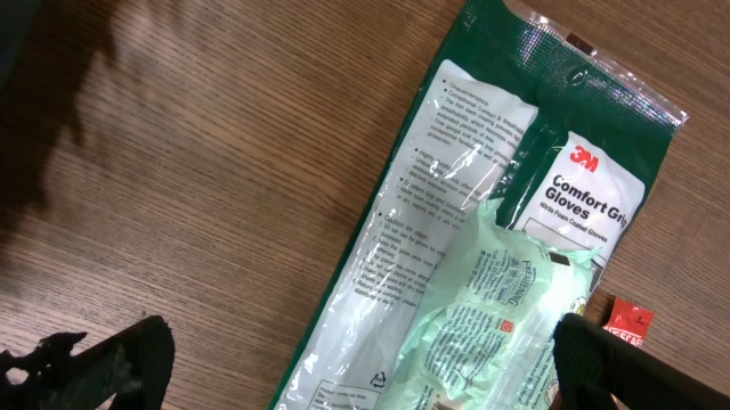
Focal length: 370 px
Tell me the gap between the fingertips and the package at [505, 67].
14.8 cm
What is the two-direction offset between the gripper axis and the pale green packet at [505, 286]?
right by 5.8 cm, down by 2.4 cm
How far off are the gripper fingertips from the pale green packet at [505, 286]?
8.0 cm
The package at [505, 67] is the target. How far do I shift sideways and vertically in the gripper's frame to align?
right by 6.8 cm, up by 5.4 cm
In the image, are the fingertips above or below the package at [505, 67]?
below
